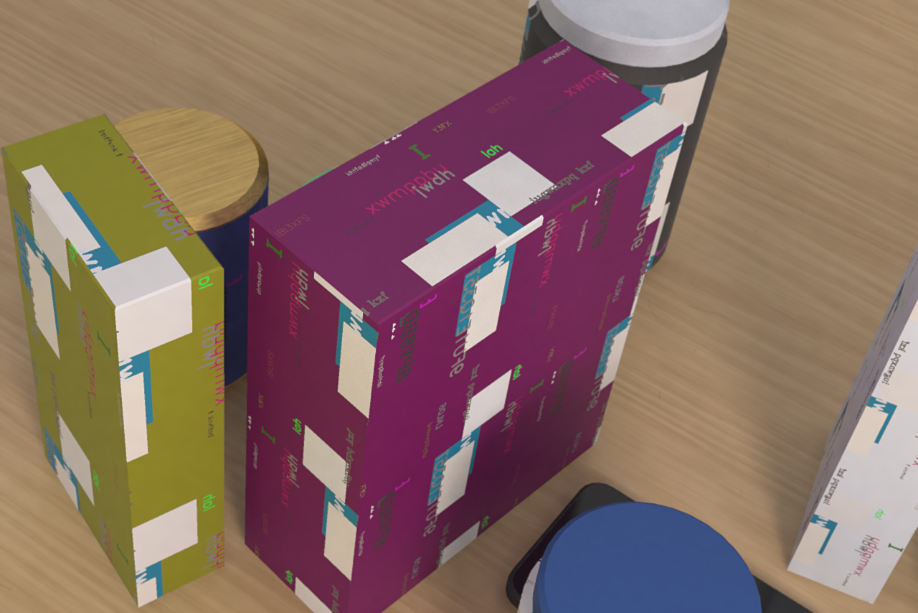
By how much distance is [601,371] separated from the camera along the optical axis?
634mm

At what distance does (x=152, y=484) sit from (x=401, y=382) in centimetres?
11.1

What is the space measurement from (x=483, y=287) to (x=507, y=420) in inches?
3.92

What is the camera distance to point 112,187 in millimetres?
512

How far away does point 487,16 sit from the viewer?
2.922 feet

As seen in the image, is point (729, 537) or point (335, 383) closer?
point (335, 383)

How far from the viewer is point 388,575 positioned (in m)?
0.595

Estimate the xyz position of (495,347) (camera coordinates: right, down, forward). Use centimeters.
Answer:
(1.3, 1.4, 54.1)

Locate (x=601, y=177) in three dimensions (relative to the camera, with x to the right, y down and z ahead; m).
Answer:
(0.048, -0.044, 0.522)

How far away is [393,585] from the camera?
605 mm

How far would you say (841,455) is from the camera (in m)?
0.594

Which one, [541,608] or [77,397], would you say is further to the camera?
[77,397]

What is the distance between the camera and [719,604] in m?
0.489

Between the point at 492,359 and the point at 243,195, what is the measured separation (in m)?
0.133

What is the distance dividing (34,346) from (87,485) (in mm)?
59

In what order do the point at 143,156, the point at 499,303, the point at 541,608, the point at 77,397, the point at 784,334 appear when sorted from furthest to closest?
the point at 784,334 → the point at 143,156 → the point at 77,397 → the point at 499,303 → the point at 541,608

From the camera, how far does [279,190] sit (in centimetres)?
77.3
